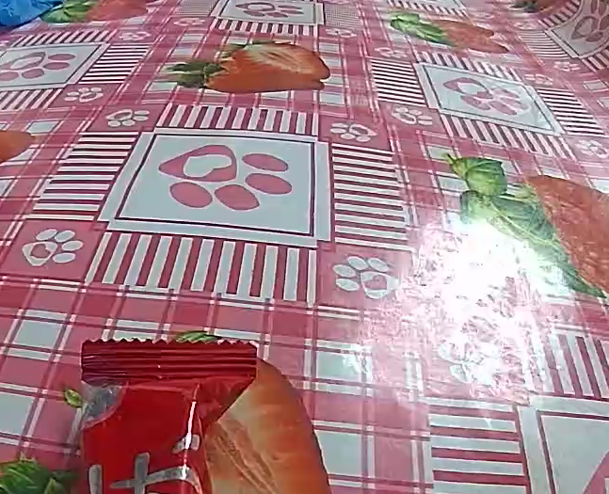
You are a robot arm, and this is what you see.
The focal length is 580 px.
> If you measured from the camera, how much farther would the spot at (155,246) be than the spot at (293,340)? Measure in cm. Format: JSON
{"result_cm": 2.4}
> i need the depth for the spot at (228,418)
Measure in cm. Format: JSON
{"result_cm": 12.8}
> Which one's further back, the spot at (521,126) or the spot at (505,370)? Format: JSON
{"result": "spot at (521,126)"}
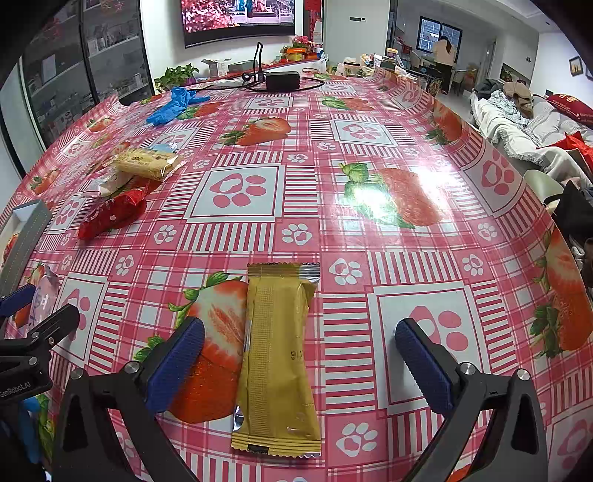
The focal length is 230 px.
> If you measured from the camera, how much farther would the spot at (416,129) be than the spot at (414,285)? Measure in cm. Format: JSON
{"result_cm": 11.7}
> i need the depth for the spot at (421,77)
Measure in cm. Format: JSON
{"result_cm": 84.8}
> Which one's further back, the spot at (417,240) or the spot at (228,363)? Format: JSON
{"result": "spot at (417,240)"}
